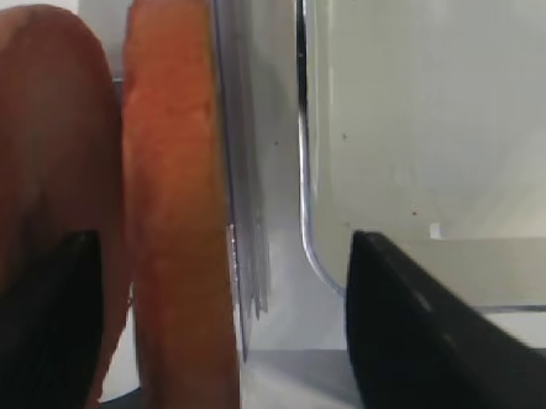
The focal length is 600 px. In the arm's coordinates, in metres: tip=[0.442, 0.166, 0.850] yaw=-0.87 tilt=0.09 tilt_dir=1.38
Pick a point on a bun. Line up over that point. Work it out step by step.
Bun: pixel (177, 219)
Spot straight below the gripper: (226, 255)
Offset right in the image ≈ -0.007 m
Offset up in the image ≈ 0.020 m
Image right, in the arm's axes = (cos(yaw), sin(yaw)) = (cos(-0.87), sin(-0.87)) = (0.645, -0.764)
Image up, in the arm's axes = (-sin(yaw), cos(yaw)) = (0.764, 0.645)
Move = offset right × image right + offset up × image up = -0.007 × (0.645, -0.764) + 0.020 × (0.764, 0.645) = (0.011, 0.018) m
Target = tip + move = (0.442, 0.166) + (0.011, 0.018) = (0.453, 0.184) m
Length of the move = √(0.011² + 0.018²) = 0.021 m
Lined up before the move (within 0.02 m)? 0.021 ≥ 0.02, so no
